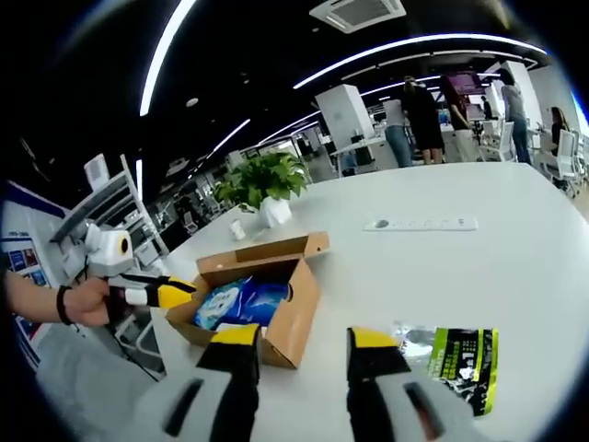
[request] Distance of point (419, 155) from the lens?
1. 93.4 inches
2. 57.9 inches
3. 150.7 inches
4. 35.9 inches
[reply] 1
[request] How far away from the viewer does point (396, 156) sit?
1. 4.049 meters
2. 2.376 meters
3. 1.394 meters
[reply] 2
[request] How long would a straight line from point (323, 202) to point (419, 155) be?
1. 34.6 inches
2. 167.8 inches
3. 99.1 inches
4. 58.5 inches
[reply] 3
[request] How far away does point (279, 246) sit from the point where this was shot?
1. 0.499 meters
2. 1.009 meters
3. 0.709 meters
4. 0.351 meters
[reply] 1
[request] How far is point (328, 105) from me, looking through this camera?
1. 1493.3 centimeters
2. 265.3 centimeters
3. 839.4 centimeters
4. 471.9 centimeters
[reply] 4
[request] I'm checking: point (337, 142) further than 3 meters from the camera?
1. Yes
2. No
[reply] 1
